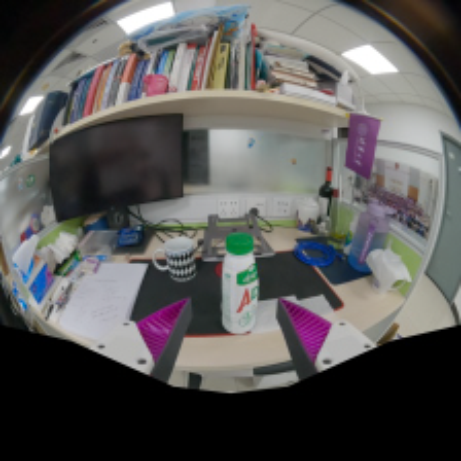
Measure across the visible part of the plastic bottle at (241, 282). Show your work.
Actual size ≈ 5.6 cm
Edges: (223, 282), (258, 282)
Apparent size = 258 - 223 = 35 px
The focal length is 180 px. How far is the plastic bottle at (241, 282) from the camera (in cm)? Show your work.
Depth = focal length · actual size / apparent size = 180 · 5.6 / 35 = 28.8 cm
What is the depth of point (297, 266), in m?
0.52
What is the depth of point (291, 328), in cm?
9.8
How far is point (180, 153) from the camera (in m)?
0.59
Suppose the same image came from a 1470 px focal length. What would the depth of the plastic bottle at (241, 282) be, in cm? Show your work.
Depth = focal length · actual size / apparent size = 1470 · 5.6 / 35 = 235.2 cm
